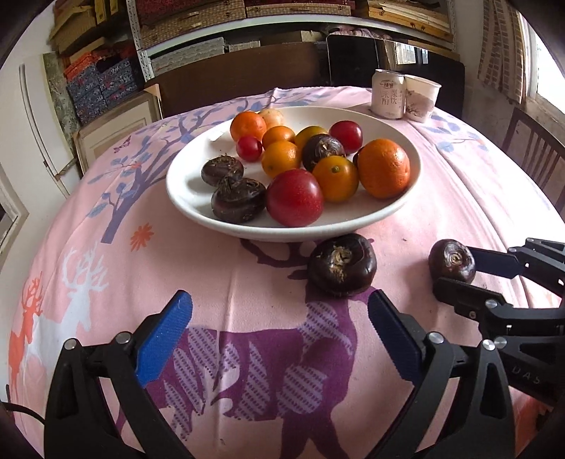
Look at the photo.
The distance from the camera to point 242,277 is 15 cm.
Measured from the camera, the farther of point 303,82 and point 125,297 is point 303,82.
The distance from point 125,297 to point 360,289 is 18 cm.
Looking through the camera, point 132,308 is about 14 cm away.
